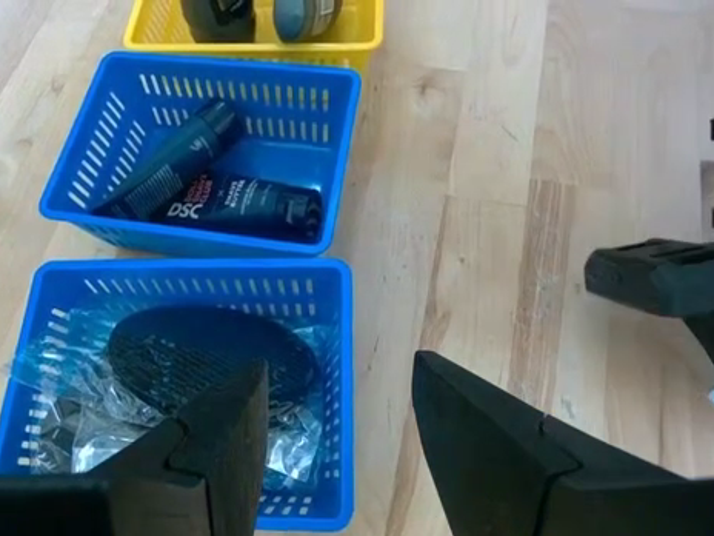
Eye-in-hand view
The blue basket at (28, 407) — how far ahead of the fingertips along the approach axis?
9.2 cm
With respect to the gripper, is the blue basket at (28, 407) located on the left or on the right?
left
